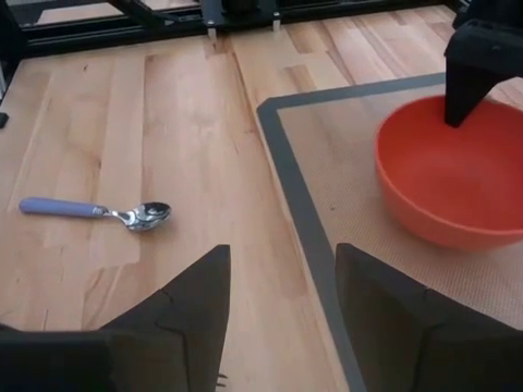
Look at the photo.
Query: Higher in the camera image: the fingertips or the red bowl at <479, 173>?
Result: the red bowl at <479, 173>
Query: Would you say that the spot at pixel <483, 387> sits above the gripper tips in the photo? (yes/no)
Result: no
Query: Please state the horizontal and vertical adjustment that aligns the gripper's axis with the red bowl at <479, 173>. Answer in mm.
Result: 206 mm to the right, 40 mm down
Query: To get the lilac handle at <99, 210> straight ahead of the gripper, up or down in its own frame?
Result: down
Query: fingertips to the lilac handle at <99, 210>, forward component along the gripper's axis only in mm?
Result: 224 mm
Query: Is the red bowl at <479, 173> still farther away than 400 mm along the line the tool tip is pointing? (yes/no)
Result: no
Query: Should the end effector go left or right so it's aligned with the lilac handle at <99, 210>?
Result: left
